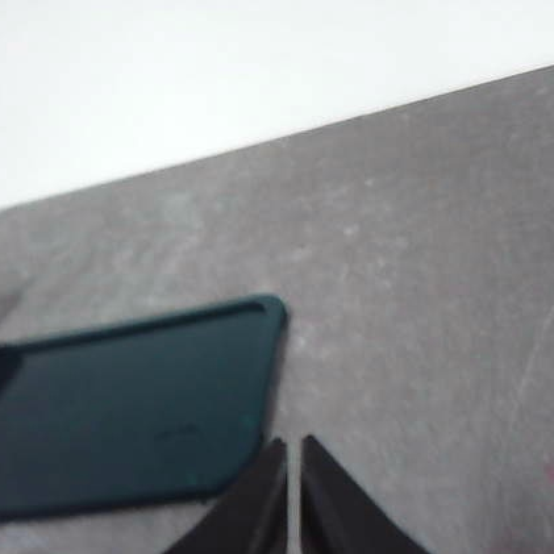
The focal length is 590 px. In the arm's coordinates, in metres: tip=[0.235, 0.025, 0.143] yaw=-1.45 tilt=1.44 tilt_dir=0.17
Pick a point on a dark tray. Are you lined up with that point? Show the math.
Dark tray: pixel (98, 409)
Spot straight below the gripper: below the picture
Gap right in the picture ~ -0.160 m
Gap up in the picture ~ 0.196 m
Picture right, in the arm's axes = (cos(yaw), sin(yaw)) = (cos(-1.45), sin(-1.45)) = (0.121, -0.993)
Picture up, in the arm's axes = (-sin(yaw), cos(yaw)) = (0.993, 0.121)
Move = gap right * picture right + gap up * picture up = -0.160 * (0.121, -0.993) + 0.196 * (0.993, 0.121) = (0.175, 0.183) m
New position = tip + move = (0.235, 0.025) + (0.175, 0.183) = (0.410, 0.208) m
Length of the move = sqrt(0.175**2 + 0.183**2) = 0.253 m
Lined up (within 0.02 m)? 0.253 >= 0.02, so no
